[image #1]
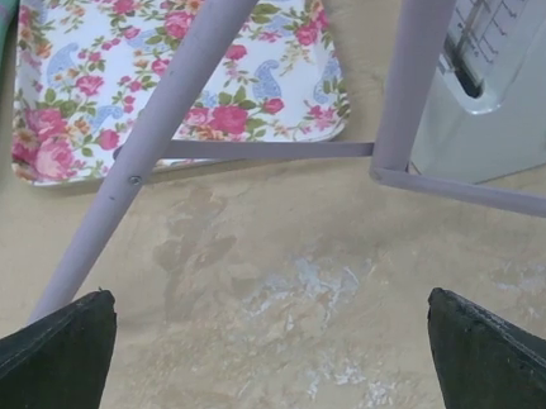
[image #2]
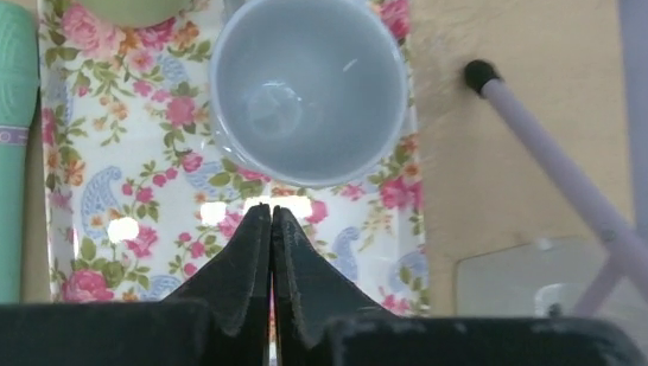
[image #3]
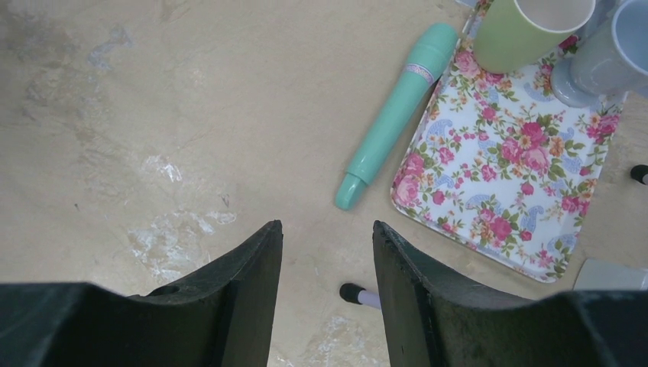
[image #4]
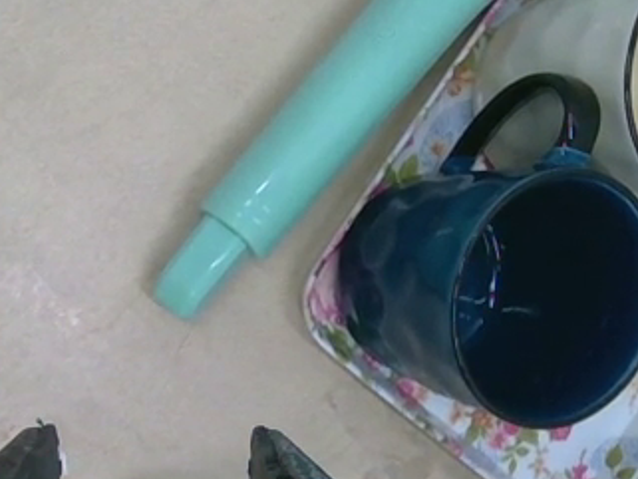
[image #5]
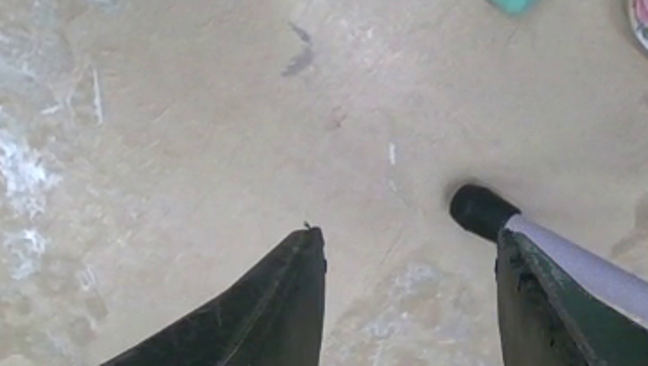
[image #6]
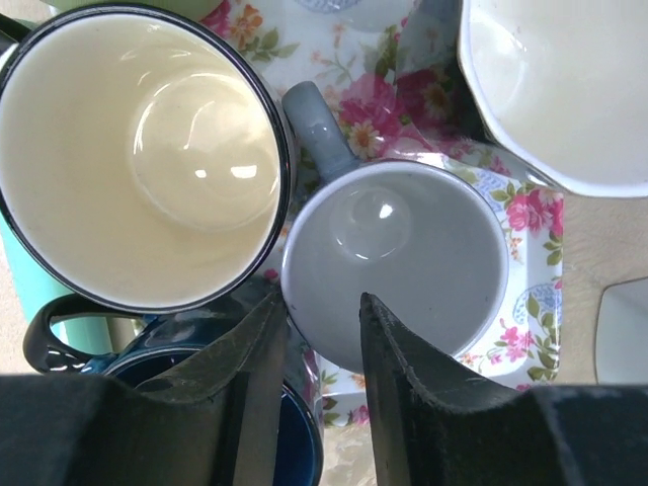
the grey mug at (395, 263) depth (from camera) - 19.9cm
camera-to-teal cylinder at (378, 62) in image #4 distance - 33.0cm
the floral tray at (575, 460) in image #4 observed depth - 44.1cm
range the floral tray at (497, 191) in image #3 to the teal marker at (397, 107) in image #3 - 15.2cm
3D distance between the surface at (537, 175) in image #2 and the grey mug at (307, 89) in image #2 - 19.0cm
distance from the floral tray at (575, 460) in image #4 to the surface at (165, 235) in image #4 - 24.1cm
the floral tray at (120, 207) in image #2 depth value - 27.8cm
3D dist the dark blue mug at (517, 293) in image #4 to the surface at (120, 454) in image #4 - 17.6cm
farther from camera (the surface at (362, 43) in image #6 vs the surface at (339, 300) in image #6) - The surface at (362, 43) in image #6
